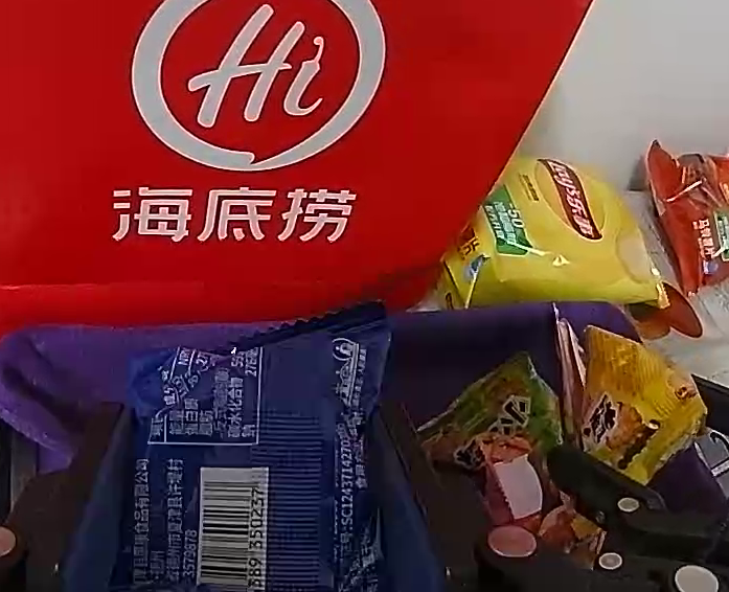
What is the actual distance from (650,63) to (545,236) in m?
0.21

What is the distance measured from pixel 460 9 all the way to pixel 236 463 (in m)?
0.16

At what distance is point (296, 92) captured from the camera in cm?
20.6

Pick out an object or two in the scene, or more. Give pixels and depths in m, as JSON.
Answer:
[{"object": "dark blue snack packet", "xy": [256, 451], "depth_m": 0.108}]

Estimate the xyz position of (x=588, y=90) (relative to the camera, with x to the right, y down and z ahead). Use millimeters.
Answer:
(174, -150, 450)

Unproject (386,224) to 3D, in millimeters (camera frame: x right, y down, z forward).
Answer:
(10, -30, 272)

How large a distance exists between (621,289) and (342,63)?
27.0 centimetres

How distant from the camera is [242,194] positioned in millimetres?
236

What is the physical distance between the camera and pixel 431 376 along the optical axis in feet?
1.06

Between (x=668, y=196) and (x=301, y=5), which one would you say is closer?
(x=301, y=5)

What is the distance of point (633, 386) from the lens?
0.21 m

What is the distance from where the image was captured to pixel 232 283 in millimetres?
272

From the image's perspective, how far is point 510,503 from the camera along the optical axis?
23.5cm

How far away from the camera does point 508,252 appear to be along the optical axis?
1.155ft

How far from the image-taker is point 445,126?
238 mm

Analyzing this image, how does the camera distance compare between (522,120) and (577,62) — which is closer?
(522,120)

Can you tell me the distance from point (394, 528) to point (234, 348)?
0.144 ft

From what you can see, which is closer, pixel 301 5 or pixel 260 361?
pixel 260 361
